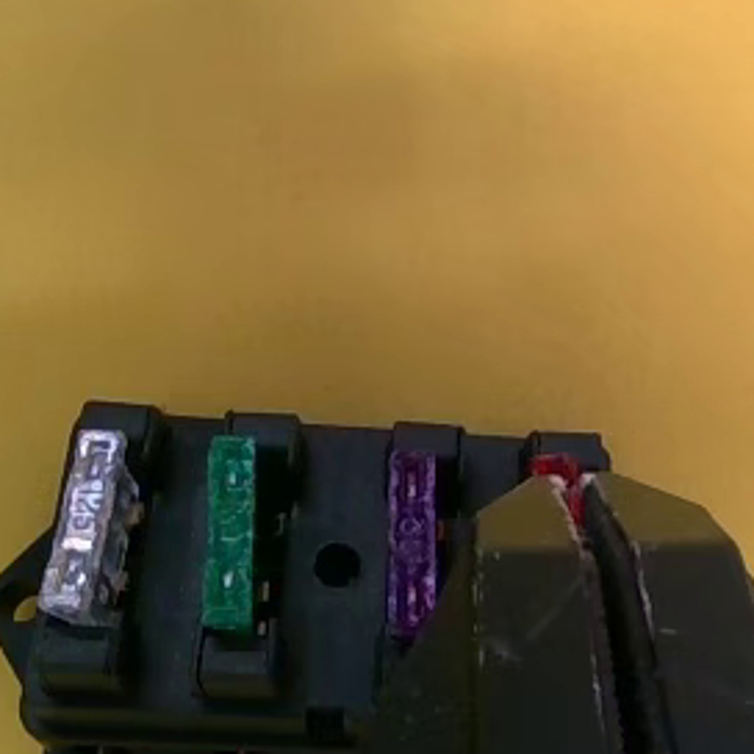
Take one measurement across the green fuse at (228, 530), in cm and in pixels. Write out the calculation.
Actual span ≈ 2.2 cm
Edge pixels: (228, 436), (228, 630)
Span in the image = 630 - 436 = 194 px
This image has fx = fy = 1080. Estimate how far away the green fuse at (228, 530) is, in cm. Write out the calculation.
Distance = focal length · actual span / span in the image = 1080 · 2.2 / 194 = 12.2 cm
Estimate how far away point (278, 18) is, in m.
0.18
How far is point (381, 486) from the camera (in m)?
0.13
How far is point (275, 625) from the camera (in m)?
0.12
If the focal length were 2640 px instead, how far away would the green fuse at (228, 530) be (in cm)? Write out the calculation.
Distance = focal length · actual span / span in the image = 2640 · 2.2 / 194 = 29.9 cm
